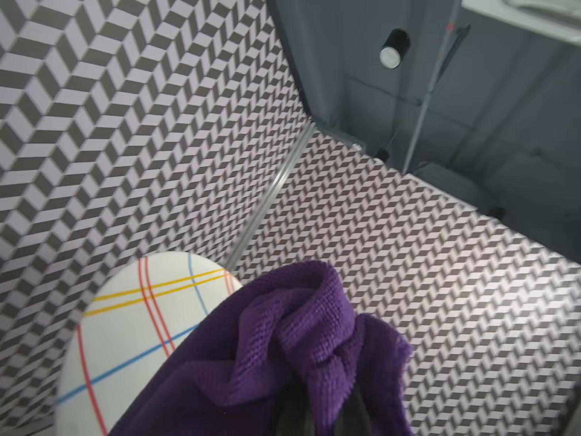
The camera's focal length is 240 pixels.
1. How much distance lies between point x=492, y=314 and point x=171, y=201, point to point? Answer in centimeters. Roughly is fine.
roughly 90 centimeters
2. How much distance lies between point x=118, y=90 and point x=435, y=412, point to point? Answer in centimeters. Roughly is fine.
roughly 101 centimeters
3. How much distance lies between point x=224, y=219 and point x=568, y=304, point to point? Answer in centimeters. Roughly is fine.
roughly 99 centimeters
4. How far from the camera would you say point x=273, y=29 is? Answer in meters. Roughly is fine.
roughly 0.56 meters
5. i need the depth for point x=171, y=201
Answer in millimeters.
roughly 562 millimeters
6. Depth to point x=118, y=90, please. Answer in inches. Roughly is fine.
roughly 15 inches
